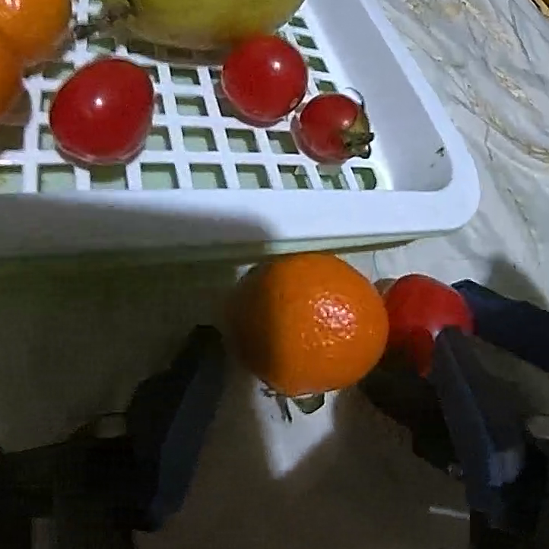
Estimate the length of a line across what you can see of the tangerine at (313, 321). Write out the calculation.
True span ≈ 4.0 cm
Endpoints: (235, 340), (384, 305)
Apparent span = √((384 − 235)² + (340 − 305)²) = 153 px
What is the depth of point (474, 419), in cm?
8.3
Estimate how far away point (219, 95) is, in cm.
16.4
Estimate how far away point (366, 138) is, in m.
0.15
